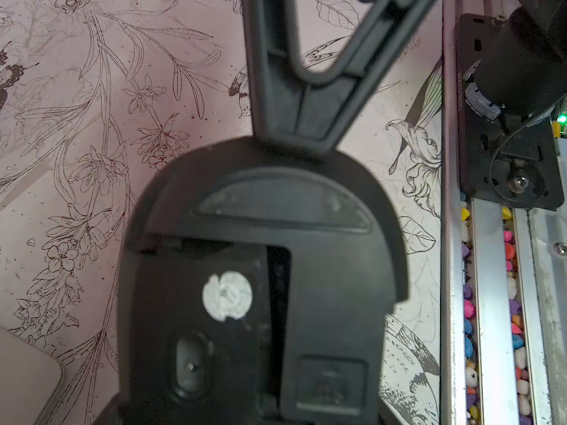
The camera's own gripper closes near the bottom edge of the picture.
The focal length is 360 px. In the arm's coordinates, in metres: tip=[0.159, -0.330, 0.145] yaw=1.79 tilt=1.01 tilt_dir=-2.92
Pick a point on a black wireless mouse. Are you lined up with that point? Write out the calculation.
Black wireless mouse: pixel (253, 318)
Going straight down, the gripper lands at: (249, 414)
Offset right in the image ≈ 0.000 m
Offset up in the image ≈ 0.014 m
Image right, in the arm's axes = (cos(yaw), sin(yaw)) = (cos(1.79), sin(1.79)) = (-0.217, 0.976)
Image up, in the arm's axes = (-sin(yaw), cos(yaw)) = (-0.976, -0.217)
Move = offset right × image right + offset up × image up = 0.000 × (-0.217, 0.976) + 0.014 × (-0.976, -0.217) = (-0.014, -0.003) m
Target = tip + move = (0.159, -0.330) + (-0.014, -0.003) = (0.145, -0.333) m
Length of the move = √((-0.014)² + (-0.003)²) = 0.014 m
Lined up (within 0.02 m)? 0.014 < 0.02, so yes
